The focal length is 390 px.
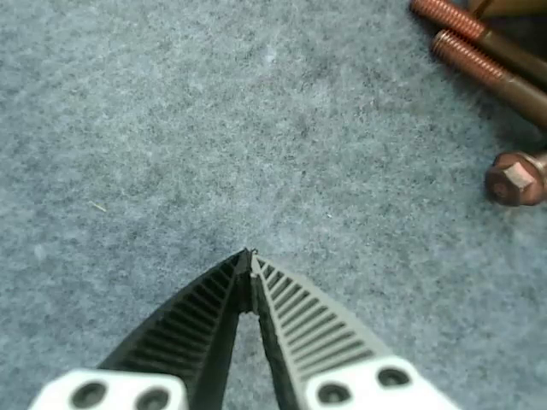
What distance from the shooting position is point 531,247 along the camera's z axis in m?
0.136

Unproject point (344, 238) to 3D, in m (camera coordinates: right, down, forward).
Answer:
(0.025, 0.012, 0.136)

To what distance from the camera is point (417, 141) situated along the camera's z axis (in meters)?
0.139

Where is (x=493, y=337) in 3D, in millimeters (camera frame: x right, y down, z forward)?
(76, 46, 134)

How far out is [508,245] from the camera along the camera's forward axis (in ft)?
0.447

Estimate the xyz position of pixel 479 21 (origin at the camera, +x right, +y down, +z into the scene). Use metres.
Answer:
(0.072, -0.064, 0.134)

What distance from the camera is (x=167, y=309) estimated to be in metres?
0.098

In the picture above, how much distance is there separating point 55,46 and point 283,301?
0.122 metres

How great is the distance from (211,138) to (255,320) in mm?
66

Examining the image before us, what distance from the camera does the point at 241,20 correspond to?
141 millimetres

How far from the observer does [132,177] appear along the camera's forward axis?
137mm

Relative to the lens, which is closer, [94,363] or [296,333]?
[296,333]

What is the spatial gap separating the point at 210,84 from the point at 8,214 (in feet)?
0.277

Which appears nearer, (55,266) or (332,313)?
(332,313)

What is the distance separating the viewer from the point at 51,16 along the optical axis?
0.141m

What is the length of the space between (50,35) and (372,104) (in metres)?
0.119

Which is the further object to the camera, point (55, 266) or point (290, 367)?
point (55, 266)

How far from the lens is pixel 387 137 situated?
13.9 cm

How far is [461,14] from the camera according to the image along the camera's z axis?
13.5 cm

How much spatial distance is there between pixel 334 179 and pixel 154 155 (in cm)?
6.5

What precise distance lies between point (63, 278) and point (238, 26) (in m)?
0.108
